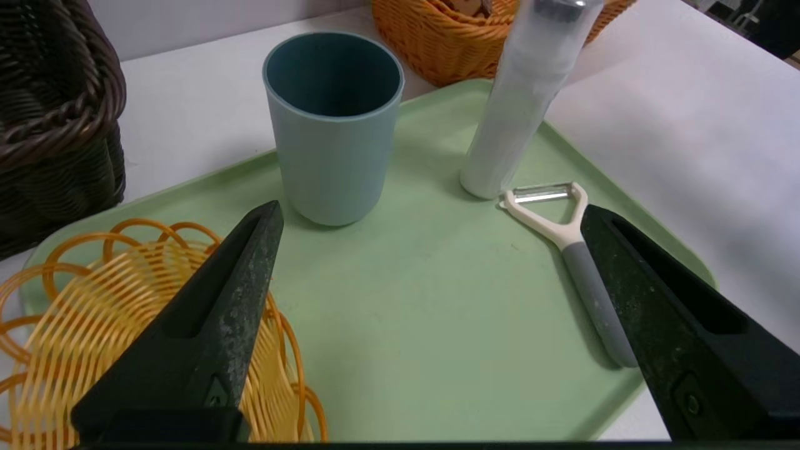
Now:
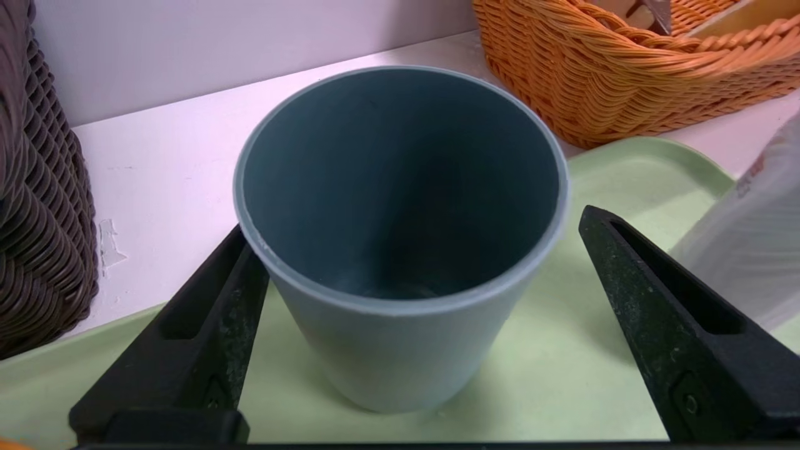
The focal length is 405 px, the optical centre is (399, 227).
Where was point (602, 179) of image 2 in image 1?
[452, 106]
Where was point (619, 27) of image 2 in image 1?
[445, 10]
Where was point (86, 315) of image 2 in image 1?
[123, 198]
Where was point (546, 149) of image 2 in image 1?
[397, 66]
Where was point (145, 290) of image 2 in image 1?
[160, 182]
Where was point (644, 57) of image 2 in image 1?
[457, 27]
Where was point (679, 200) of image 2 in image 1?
hidden
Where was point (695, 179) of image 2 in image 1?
hidden
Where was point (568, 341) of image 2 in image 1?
[430, 191]
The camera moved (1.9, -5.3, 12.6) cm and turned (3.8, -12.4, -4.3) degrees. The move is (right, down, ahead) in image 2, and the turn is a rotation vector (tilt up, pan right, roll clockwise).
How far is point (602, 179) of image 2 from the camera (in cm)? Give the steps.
Match in image 1: (452, 106)
Lens distortion: small
With the camera's turn undone = (452, 106) rotated by (-3.8, 12.4, 4.3) degrees = (552, 137)
Disparity in x = 552 - 602 = -50 px
Pixels from centre = 552 - 399 = 153 px
Depth = (focal length * move right - pixels from centre * move ahead) / disparity = (405 * 1.9 - 153 * 12.6) / (-50) = (769.5 - 1927.8) / (-50) = -1158.3 / (-50) = 23.2 cm
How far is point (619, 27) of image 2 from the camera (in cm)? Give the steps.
Match in image 1: (445, 10)
Lens distortion: small
With the camera's turn undone = (445, 10) rotated by (-3.8, 12.4, 4.3) degrees = (550, 40)
Disparity in x = 550 - 619 = -69 px
Pixels from centre = 550 - 399 = 151 px
Depth = (focal length * move right - pixels from centre * move ahead) / disparity = (405 * 1.9 - 151 * 12.6) / (-69) = (769.5 - 1902.6) / (-69) = -1133.1 / (-69) = 16.4 cm
